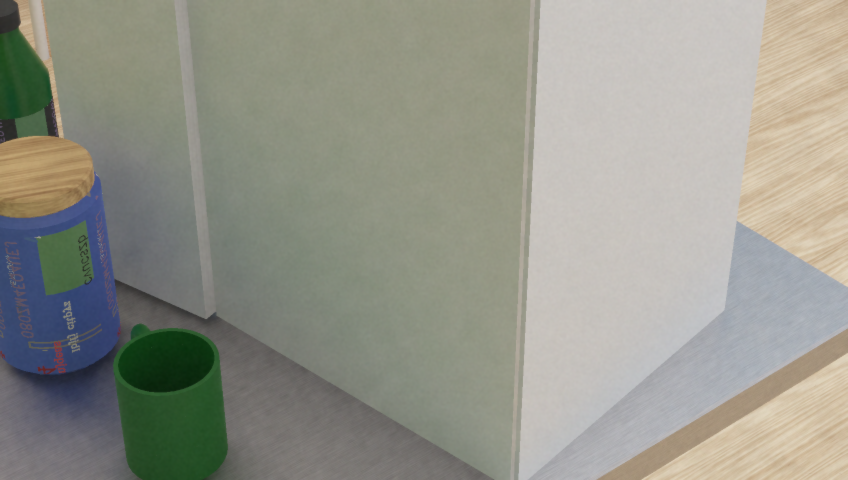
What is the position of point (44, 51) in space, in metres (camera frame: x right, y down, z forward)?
(-0.642, -0.319, 2.742)

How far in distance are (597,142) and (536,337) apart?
0.123 metres

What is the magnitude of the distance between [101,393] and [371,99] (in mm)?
305

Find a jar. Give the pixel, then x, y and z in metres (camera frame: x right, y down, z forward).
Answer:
[54,258], at (-0.239, 0.012, 1.050)

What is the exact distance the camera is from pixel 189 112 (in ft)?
3.477

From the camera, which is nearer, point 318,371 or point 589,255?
point 589,255

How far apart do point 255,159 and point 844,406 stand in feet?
3.947

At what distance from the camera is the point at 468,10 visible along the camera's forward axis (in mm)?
855

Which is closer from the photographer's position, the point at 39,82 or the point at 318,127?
the point at 318,127

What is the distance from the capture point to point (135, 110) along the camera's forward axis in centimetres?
108.4

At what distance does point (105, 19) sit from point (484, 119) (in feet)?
0.999

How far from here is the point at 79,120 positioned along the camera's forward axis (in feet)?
3.687

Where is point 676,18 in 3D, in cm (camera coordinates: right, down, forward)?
(14.7, -12.9, 94.2)

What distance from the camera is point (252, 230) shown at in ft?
3.557

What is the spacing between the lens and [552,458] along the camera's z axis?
1043 mm

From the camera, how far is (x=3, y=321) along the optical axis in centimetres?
108.7

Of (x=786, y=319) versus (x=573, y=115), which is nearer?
(x=573, y=115)

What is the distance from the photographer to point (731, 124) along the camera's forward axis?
1.056m
